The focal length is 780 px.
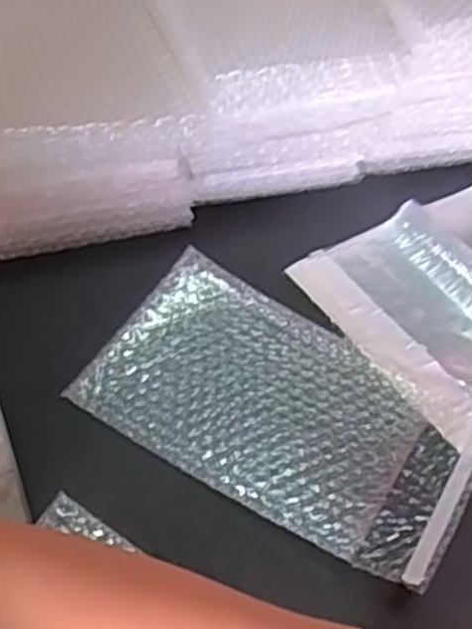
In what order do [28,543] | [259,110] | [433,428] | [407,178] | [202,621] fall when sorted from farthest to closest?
[407,178], [259,110], [433,428], [202,621], [28,543]

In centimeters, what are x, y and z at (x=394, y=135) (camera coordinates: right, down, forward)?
(15.3, -17.2, 79.2)

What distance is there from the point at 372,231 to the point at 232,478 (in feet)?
1.014

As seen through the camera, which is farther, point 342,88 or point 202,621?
point 342,88

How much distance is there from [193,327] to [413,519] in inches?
9.25

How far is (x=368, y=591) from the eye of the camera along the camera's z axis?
53.4cm

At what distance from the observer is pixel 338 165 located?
31.18 inches

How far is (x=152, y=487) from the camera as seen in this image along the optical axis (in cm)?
57.4

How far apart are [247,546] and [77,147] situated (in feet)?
1.122

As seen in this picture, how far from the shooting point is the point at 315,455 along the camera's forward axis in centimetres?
59.6

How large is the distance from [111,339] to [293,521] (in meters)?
0.210

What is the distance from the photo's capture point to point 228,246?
28.28 inches

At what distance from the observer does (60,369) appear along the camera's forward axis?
611mm

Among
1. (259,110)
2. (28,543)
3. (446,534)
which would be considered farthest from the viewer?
(259,110)

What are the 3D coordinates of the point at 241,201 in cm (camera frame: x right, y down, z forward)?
(0.4, -10.8, 77.6)

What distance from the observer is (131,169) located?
2.242 ft

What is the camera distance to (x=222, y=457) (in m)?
0.585

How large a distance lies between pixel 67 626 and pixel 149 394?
315 mm

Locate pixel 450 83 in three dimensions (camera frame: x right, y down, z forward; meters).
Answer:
(0.198, -0.213, 0.767)

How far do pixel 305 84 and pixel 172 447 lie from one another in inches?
12.99

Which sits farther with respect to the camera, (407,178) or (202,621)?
(407,178)

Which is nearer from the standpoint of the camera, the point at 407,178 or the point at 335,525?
the point at 335,525

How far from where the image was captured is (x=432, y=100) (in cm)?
77.3
